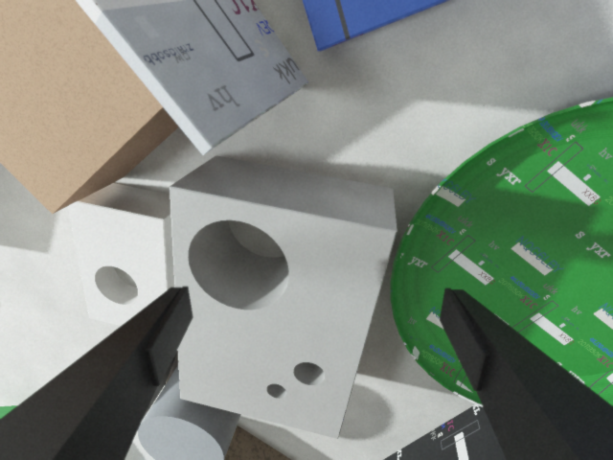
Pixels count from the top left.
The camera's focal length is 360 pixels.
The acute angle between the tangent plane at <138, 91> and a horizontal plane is 0°.
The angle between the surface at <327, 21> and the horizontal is 0°.
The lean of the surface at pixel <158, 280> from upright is 90°.
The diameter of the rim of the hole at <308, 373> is 1.6 cm.
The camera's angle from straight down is 29°.
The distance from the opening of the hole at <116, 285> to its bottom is 1.7 cm.
